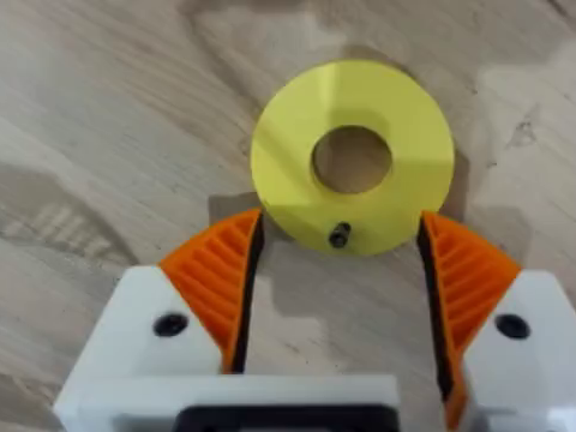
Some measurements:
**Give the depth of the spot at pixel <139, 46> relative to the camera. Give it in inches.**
About 7.8 inches

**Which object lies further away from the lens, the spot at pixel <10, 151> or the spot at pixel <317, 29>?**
The spot at pixel <10, 151>

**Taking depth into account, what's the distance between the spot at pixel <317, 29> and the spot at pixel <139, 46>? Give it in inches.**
About 3.1 inches

